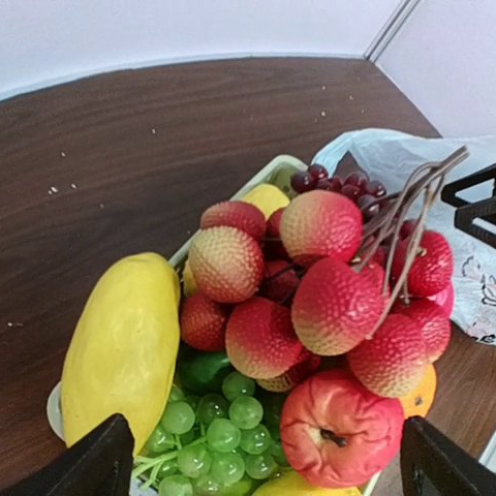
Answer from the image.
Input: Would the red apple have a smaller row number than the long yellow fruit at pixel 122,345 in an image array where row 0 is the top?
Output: no
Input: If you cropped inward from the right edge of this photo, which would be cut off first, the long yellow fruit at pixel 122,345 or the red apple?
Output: the red apple
